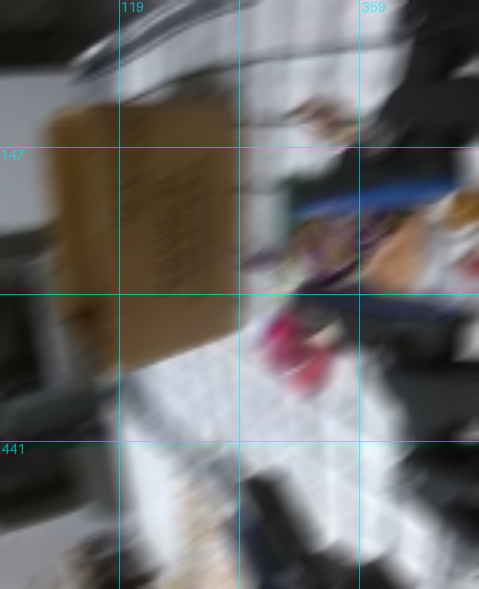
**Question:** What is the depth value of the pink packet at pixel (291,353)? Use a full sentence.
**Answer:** Relative to the camera, the pink packet at pixel (291,353) sits at a depth of 35.0 cm.

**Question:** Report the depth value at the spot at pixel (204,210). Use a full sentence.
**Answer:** Measured from the camera, the spot at pixel (204,210) is 34.9 cm away.

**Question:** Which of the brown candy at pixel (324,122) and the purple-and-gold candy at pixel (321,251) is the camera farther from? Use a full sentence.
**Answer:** For the brown candy at pixel (324,122) versus the purple-and-gold candy at pixel (321,251), the deeper object is the brown candy.

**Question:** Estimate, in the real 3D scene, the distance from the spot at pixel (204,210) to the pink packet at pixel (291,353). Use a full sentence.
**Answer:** In the real scene, the spot at pixel (204,210) and the pink packet at pixel (291,353) are separated by 14.8 cm, point to point.

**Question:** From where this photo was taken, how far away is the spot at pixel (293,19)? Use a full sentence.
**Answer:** The z-distance from the camera to the spot at pixel (293,19) is 27.0 cm.

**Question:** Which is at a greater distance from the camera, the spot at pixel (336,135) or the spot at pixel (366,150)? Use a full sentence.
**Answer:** When the spot at pixel (336,135) and the spot at pixel (366,150) are compared by camera distance, the farther is the spot at pixel (336,135).

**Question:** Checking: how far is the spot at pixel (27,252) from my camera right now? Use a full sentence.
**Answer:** In this image, the depth of the spot at pixel (27,252) is roughly 145.0 cm.

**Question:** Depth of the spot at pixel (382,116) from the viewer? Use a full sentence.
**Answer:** The spot at pixel (382,116) is at a depth of 7.6 cm.

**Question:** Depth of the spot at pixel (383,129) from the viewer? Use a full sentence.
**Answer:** Along the camera's viewing axis, the spot at pixel (383,129) is 7.6 cm out.

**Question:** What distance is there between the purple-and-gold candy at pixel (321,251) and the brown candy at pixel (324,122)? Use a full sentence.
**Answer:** The real-world distance between the purple-and-gold candy at pixel (321,251) and the brown candy at pixel (324,122) is approximately 19.0 cm.

